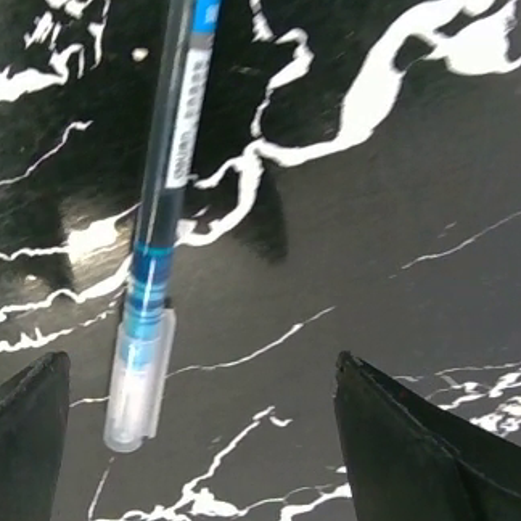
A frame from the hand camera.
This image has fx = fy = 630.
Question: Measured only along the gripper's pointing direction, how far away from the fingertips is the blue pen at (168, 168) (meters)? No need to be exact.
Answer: 0.03

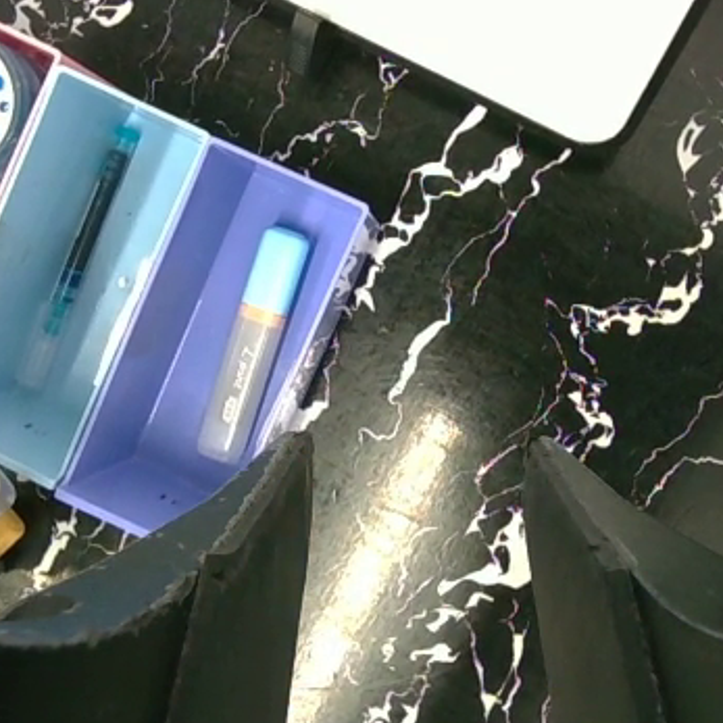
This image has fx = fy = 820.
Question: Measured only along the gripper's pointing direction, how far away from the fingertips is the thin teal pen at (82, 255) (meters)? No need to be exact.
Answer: 0.22

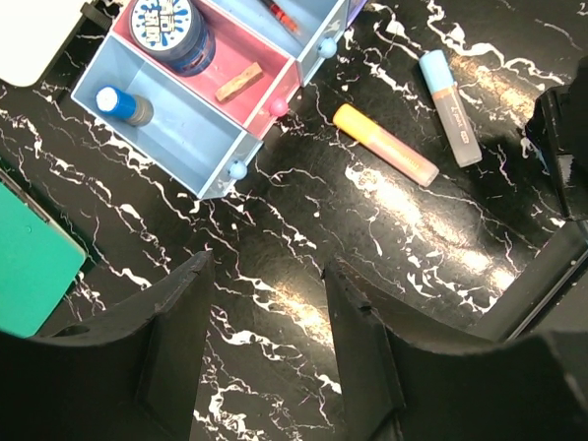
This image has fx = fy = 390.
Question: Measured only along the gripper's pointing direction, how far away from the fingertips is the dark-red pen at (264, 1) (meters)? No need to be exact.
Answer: 0.35

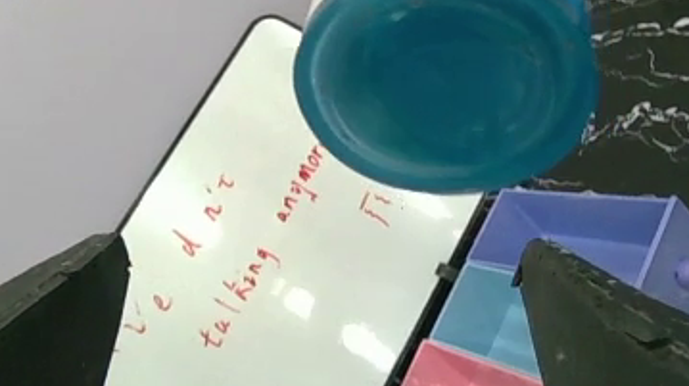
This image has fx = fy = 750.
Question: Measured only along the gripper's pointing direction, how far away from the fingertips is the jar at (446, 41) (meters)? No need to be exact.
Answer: 0.03

